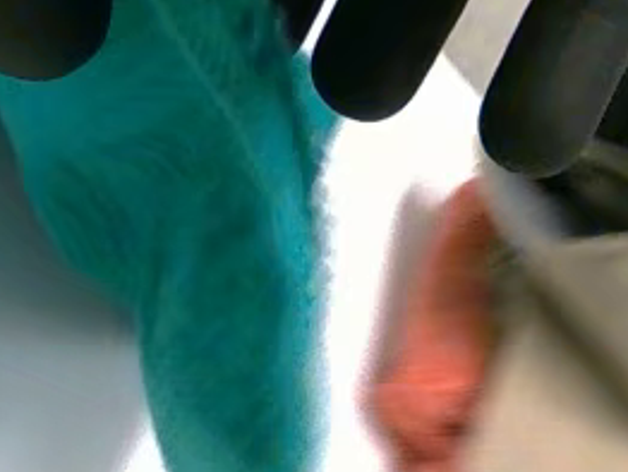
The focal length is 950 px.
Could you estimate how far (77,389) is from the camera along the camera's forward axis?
0.23 m

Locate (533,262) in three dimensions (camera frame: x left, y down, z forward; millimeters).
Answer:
(-63, 7, 282)

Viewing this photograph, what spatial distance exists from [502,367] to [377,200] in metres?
0.16

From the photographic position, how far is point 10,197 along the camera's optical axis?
0.818 ft

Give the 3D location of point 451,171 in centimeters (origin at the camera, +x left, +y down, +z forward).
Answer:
(-7.5, -3.6, 52.5)

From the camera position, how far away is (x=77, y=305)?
24.8 cm

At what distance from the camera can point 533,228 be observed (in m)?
0.29

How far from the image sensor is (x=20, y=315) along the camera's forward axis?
23.1cm

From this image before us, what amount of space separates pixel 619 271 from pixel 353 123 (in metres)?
0.23

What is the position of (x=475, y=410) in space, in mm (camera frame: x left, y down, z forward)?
(-47, 51, 287)

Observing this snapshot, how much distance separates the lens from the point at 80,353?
0.24 m

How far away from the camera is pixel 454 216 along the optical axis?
0.41 meters

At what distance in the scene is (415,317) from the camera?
0.33 metres

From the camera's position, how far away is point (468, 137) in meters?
0.59
